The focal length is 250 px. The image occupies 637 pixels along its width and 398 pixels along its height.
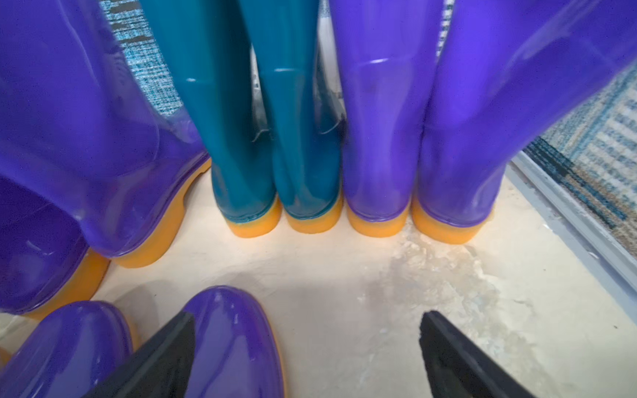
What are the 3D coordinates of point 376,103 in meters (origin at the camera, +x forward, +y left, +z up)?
(0.139, -0.033, 0.050)

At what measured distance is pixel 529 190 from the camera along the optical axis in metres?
0.268

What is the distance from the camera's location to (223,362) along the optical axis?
14.6cm

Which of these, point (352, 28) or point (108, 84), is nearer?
point (352, 28)

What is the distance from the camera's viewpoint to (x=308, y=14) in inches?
4.39

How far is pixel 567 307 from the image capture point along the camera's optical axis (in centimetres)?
18.5

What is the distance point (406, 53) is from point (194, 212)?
10.10 inches

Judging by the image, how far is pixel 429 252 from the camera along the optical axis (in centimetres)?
22.1

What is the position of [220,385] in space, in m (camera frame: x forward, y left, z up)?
(0.140, 0.056, -0.097)

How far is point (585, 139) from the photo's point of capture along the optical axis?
10.82 inches

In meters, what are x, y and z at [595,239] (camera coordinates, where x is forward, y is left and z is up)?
(0.240, -0.253, -0.034)

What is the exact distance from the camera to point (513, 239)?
22.3 cm

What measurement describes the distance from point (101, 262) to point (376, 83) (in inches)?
11.02

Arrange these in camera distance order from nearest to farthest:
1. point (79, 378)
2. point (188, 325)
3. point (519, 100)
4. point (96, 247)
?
point (188, 325) → point (519, 100) → point (79, 378) → point (96, 247)

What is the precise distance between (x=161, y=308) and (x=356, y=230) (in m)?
0.184

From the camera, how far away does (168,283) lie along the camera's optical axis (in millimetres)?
225

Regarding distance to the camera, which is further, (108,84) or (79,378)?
(108,84)

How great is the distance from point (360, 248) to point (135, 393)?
187 mm

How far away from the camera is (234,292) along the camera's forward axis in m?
0.174

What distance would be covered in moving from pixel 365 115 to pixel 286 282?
14.4 cm

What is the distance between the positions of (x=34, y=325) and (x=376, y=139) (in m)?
0.322

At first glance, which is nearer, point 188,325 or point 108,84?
point 188,325

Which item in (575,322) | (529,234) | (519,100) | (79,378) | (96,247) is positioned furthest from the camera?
(529,234)
